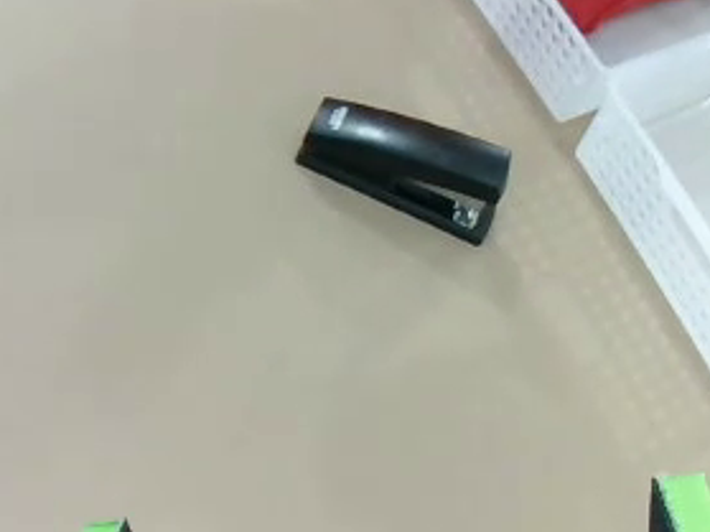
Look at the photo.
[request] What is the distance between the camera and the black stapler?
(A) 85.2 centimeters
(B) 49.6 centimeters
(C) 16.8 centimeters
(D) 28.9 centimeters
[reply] B
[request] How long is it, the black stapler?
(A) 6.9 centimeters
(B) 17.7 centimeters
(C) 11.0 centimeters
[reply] C
